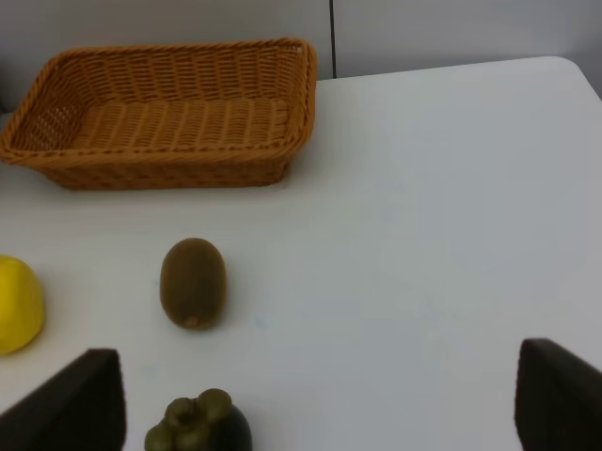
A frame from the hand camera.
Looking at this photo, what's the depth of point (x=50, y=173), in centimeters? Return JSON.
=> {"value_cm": 52.3}
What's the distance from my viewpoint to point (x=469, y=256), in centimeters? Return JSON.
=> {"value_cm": 46.8}
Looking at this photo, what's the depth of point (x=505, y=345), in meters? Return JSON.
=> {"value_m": 0.411}
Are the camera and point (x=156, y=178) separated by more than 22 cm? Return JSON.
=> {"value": true}
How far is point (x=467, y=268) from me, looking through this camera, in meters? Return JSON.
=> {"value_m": 0.459}
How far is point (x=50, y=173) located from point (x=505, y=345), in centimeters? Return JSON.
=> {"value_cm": 41.5}
